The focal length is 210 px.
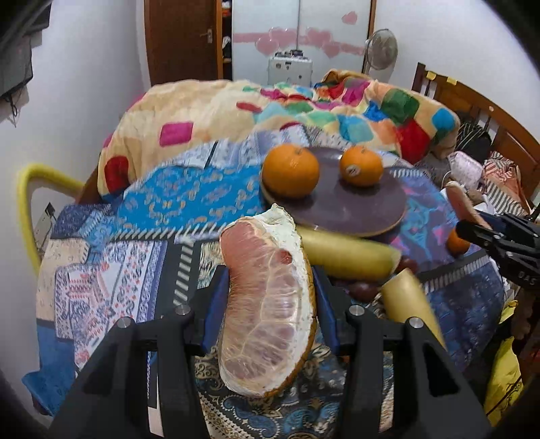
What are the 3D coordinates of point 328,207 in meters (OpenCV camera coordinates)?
(0.068, -0.012, 0.239)

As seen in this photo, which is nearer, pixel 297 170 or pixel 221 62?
pixel 297 170

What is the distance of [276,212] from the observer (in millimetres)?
136

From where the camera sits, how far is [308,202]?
243 mm

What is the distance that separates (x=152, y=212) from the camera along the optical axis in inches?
9.26

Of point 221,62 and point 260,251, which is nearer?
point 260,251

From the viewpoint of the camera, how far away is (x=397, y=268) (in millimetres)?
174

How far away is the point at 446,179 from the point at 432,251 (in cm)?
70.6

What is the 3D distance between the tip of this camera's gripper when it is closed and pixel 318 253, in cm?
5.4

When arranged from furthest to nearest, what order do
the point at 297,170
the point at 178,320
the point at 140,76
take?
1. the point at 140,76
2. the point at 297,170
3. the point at 178,320

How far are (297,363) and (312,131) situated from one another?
44.9 cm

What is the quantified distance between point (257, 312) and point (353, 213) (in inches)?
7.07

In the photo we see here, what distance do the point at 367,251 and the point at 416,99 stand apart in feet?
2.315

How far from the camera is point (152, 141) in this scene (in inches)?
18.20

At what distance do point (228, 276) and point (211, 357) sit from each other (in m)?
0.080

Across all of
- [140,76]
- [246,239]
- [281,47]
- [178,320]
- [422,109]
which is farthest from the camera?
[140,76]

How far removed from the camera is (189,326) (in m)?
0.067

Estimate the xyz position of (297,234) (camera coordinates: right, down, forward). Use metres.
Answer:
(0.016, 0.010, 0.120)

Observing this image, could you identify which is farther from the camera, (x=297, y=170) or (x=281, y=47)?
(x=281, y=47)

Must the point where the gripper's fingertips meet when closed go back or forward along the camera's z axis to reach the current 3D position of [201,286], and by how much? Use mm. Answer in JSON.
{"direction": "forward", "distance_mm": 42}

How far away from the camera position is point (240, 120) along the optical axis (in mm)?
493

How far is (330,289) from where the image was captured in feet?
0.300

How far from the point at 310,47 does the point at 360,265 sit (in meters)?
2.121

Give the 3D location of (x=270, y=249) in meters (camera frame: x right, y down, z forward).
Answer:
(0.000, 0.017, 0.111)

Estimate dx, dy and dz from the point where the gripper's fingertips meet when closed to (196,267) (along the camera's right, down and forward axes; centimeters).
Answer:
(-7.0, 1.2, 5.6)

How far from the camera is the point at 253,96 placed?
66.3 centimetres

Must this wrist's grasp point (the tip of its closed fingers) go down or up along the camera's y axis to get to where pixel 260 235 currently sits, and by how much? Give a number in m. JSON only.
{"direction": "up", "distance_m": 0.025}
